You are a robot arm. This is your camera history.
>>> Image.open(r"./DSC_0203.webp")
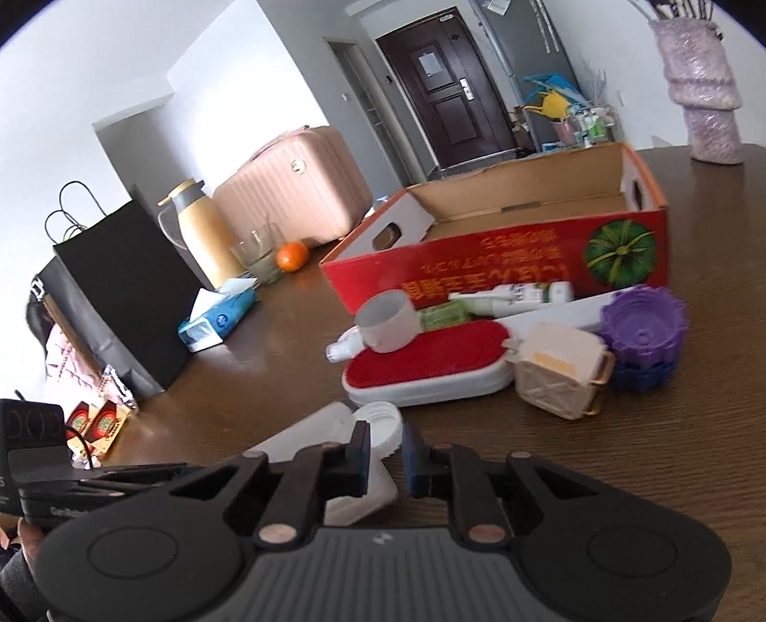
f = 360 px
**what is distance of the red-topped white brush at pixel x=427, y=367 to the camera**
236 mm.

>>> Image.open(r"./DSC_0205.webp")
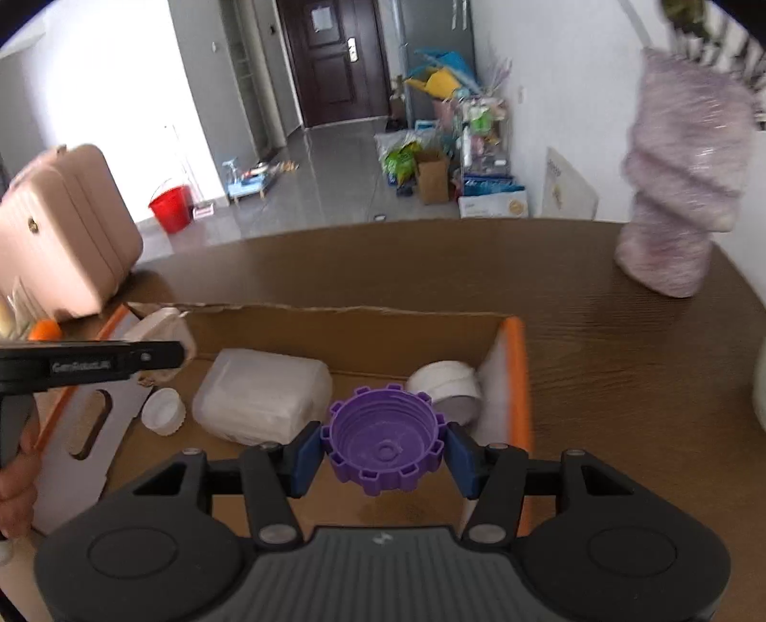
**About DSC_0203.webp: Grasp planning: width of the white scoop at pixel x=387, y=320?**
roughly 43 mm

